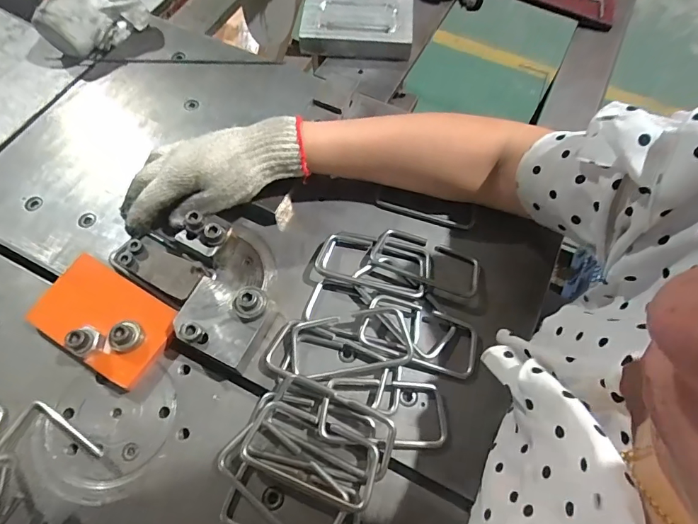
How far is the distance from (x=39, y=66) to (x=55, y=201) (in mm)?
232

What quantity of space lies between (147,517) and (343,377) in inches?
7.19

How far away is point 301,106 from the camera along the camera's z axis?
518mm

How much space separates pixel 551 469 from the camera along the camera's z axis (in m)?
0.26

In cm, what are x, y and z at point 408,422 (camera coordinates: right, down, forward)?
(5.1, 13.6, 35.6)

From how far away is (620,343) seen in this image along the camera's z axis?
0.26 m

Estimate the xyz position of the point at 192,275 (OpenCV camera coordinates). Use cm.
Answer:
(-14.4, 1.3, 38.5)

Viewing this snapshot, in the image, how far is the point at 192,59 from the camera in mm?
544

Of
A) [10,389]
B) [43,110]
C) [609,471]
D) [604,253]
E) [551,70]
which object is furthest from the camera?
[551,70]

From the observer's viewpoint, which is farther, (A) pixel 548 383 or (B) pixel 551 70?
(B) pixel 551 70

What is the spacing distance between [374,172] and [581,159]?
0.18 metres

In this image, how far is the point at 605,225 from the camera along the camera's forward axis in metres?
0.31

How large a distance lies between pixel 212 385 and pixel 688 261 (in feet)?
1.19

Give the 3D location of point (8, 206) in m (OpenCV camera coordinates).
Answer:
(-0.358, -0.058, 0.441)

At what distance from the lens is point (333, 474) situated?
333 mm

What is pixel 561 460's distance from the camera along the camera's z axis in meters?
0.25

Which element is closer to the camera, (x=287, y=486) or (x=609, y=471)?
(x=609, y=471)

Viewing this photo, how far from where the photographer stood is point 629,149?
0.871 feet

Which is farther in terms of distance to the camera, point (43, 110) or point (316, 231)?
point (43, 110)

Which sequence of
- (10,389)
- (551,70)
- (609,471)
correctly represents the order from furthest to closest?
(551,70)
(10,389)
(609,471)

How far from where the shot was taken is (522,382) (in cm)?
28.5

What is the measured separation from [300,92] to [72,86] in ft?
0.93

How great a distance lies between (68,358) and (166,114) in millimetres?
294
